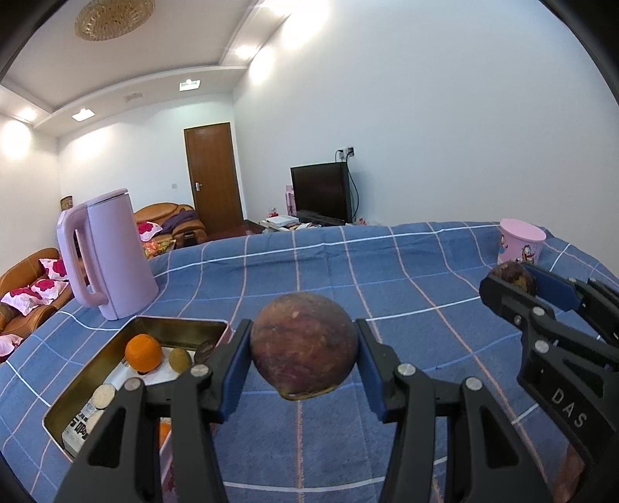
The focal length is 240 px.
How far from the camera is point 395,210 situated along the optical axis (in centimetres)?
141.5

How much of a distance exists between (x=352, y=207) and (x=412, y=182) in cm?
58.5

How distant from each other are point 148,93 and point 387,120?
12.360 feet

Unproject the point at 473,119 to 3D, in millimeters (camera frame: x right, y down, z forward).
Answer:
(823, -698, 753)

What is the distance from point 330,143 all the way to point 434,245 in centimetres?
168.7

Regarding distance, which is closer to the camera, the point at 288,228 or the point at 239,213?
the point at 288,228

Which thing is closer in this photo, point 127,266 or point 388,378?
point 388,378

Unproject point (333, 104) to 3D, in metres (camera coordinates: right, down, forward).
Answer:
(0.241, -1.268, 1.556)

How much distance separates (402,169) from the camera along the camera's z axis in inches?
49.71

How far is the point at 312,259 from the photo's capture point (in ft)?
1.304

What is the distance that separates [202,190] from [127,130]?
1947 mm

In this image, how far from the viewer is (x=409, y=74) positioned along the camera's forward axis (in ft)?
3.019

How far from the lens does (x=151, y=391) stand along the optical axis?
0.208 ft

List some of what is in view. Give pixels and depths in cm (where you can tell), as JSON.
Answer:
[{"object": "tall pink kettle", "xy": [106, 255], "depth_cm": 29.0}, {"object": "round purple-brown fruit", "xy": [304, 344], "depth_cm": 8.5}, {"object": "kiwi", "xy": [180, 359], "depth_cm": 20.7}, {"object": "open metal tin", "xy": [97, 358]}]

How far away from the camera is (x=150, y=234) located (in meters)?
2.792

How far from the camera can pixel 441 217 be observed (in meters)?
1.135

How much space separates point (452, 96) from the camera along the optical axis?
78.7 centimetres

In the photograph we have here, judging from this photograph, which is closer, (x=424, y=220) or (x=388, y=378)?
(x=388, y=378)
